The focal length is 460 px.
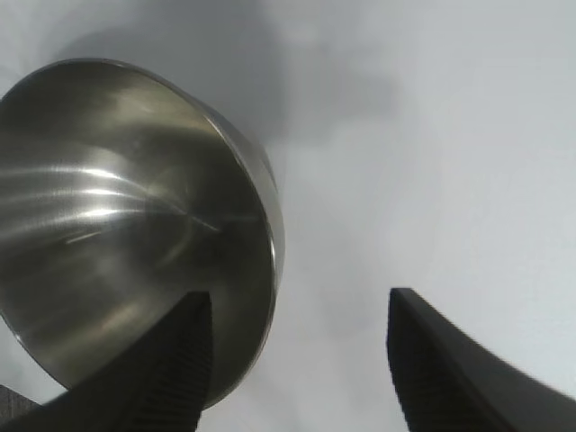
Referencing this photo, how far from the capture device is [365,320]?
0.921 feet

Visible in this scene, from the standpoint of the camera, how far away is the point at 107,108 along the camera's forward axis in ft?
0.864

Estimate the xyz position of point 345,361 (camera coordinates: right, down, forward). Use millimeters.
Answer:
(34, 96, 287)

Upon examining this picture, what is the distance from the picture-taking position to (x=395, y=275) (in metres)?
0.273

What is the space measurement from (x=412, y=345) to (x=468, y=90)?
19.0 centimetres

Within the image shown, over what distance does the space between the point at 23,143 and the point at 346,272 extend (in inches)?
7.60

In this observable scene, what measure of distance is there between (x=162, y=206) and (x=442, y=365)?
246mm

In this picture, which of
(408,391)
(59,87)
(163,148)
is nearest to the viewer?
(408,391)

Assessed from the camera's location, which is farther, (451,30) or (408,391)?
(451,30)

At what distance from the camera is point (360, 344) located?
0.283 metres

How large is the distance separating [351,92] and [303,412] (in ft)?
0.666

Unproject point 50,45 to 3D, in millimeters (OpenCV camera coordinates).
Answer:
(-162, -109, 315)

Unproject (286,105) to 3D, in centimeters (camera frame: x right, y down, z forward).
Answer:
(-0.3, -6.0, 27.8)

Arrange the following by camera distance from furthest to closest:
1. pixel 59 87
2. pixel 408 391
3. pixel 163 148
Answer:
1. pixel 163 148
2. pixel 59 87
3. pixel 408 391

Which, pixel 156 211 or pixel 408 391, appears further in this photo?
pixel 156 211

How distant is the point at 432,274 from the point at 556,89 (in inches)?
4.61

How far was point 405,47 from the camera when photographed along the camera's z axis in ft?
0.842

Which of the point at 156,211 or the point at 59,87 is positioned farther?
the point at 156,211

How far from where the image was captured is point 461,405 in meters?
0.075

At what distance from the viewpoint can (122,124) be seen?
280mm

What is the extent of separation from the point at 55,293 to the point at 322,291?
15.6cm

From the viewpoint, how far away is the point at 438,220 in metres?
0.263

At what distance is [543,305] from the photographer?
254 mm
